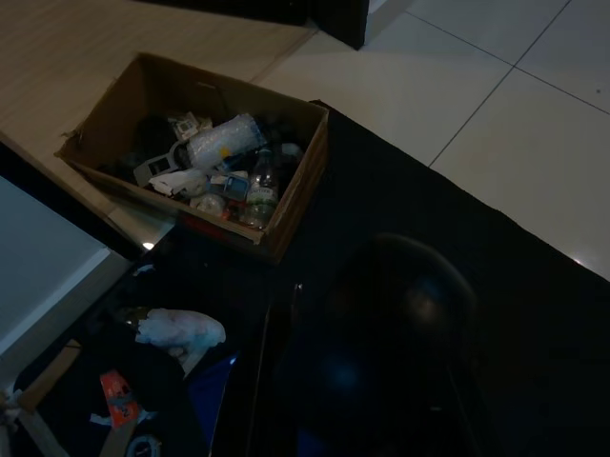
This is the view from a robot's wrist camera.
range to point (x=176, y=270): 69.9 centimetres.
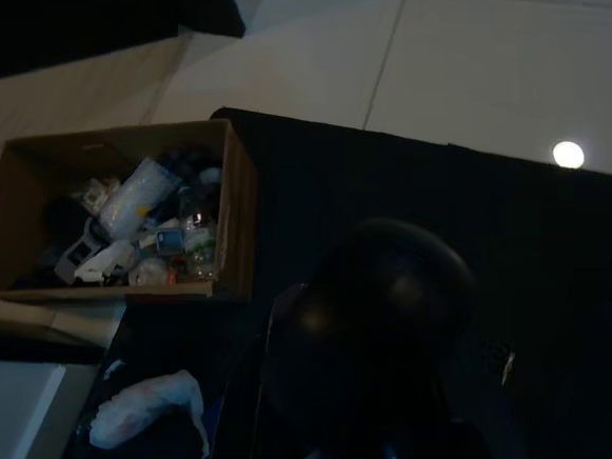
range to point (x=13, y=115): 93.0 centimetres.
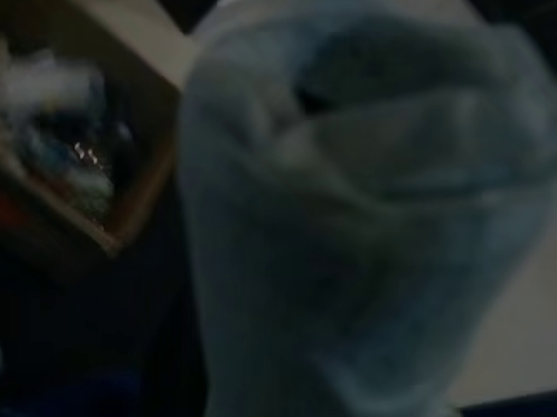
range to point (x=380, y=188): 8.8 centimetres.
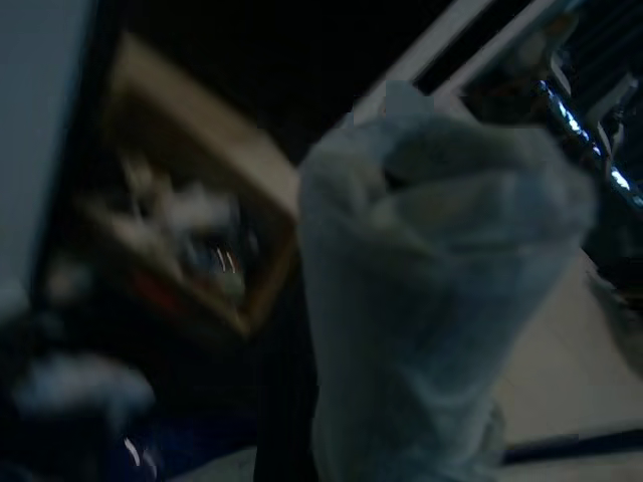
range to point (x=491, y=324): 9.3 centimetres.
